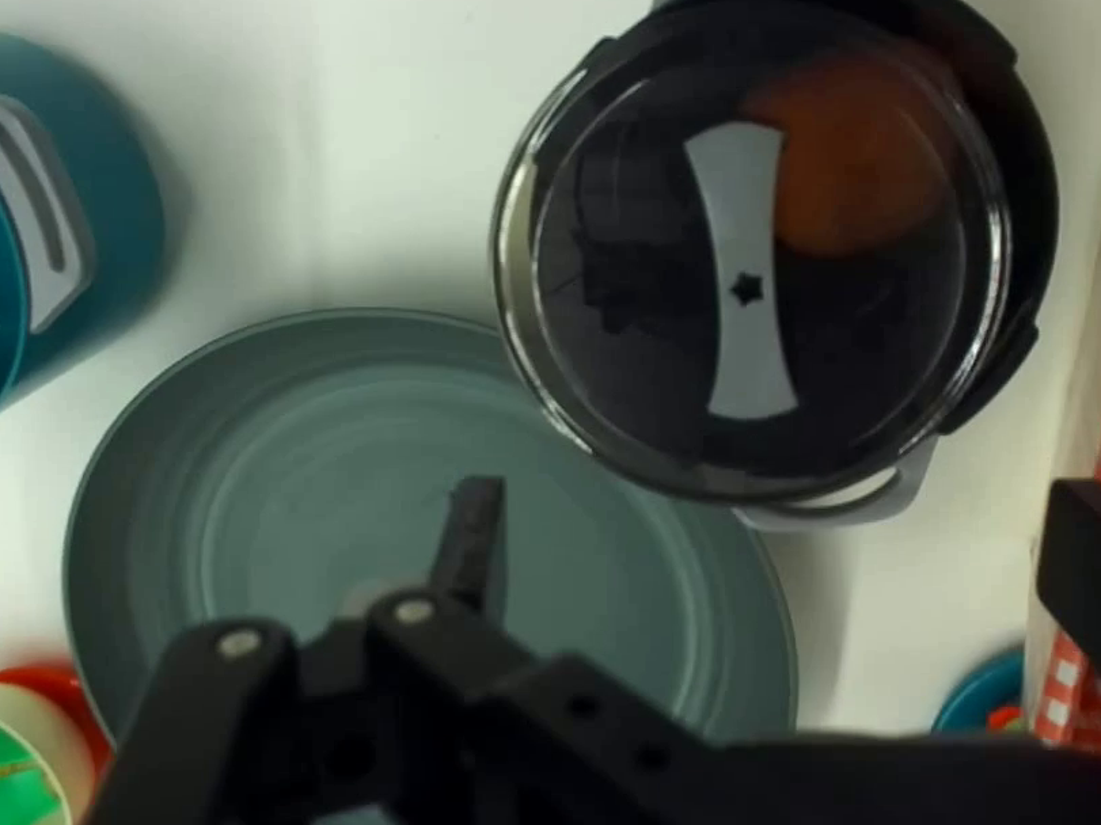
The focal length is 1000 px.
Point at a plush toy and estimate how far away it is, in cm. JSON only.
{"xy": [854, 156], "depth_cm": 21.0}
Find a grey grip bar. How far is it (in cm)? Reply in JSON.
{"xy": [743, 286], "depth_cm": 21.6}
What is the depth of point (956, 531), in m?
0.328
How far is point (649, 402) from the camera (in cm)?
23.9
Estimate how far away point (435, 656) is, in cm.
10.7
